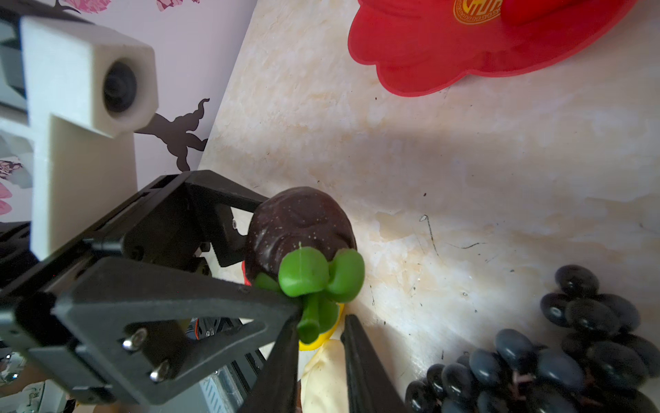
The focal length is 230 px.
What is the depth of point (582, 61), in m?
0.169
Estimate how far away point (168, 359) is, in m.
0.101
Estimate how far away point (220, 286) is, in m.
0.089
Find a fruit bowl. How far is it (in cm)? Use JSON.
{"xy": [427, 42], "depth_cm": 25.0}
